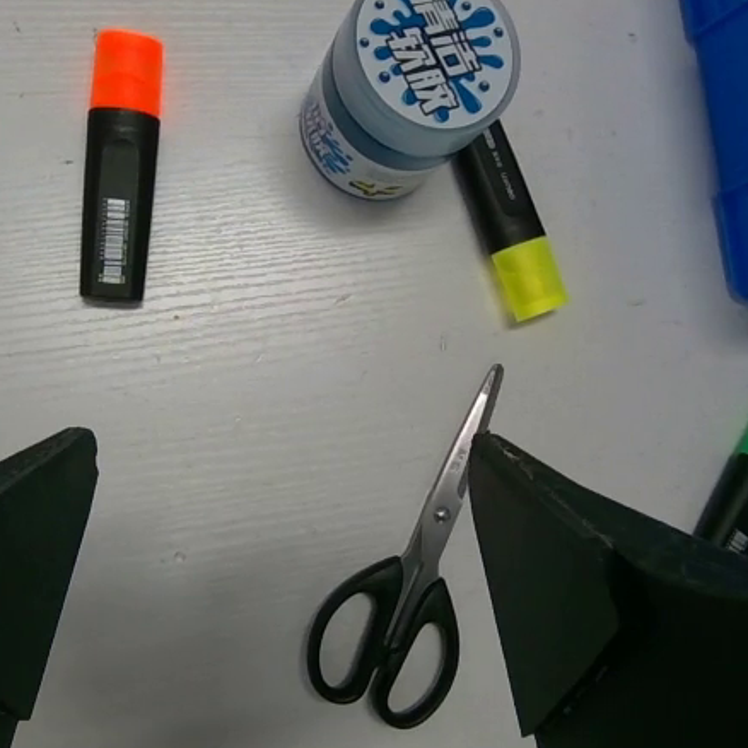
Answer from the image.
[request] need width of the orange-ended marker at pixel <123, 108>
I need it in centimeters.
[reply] 2.6 cm
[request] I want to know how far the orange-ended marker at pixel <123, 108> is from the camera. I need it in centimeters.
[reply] 25.3 cm
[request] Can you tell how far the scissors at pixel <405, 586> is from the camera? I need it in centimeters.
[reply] 28.0 cm
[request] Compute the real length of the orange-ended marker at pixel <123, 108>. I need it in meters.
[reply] 0.102 m
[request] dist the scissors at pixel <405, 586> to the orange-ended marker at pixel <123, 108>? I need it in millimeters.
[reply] 221 mm
